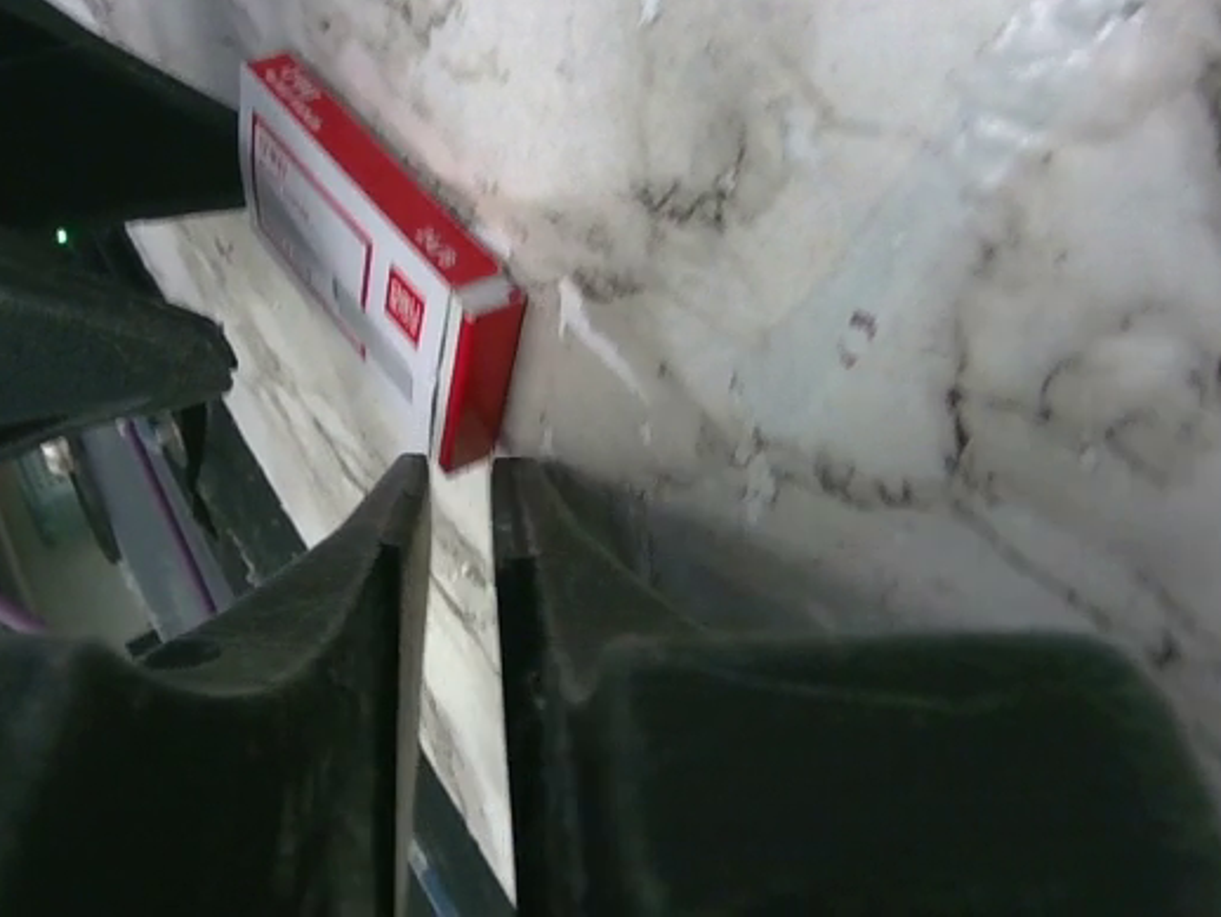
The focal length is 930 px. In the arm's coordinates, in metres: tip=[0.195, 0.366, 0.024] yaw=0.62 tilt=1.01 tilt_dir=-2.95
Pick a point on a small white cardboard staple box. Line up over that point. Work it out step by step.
Small white cardboard staple box: pixel (404, 281)
Where the gripper would land: (473, 465)
Error right in the image ≈ -0.013 m
Error up in the image ≈ 0.029 m
Image right, in the arm's axes = (cos(yaw), sin(yaw)) = (cos(0.62), sin(0.62)) = (0.814, 0.581)
Image up, in the arm's axes = (-sin(yaw), cos(yaw)) = (-0.581, 0.814)
Move = error right × image right + error up × image up = -0.013 × (0.814, 0.581) + 0.029 × (-0.581, 0.814) = (-0.027, 0.016) m
Goal = tip + move = (0.195, 0.366) + (-0.027, 0.016) = (0.168, 0.382) m
Length of the move = √((-0.027)² + 0.016²) = 0.031 m
Already lined up (within 0.02 m)? 0.031 ≥ 0.02, so no
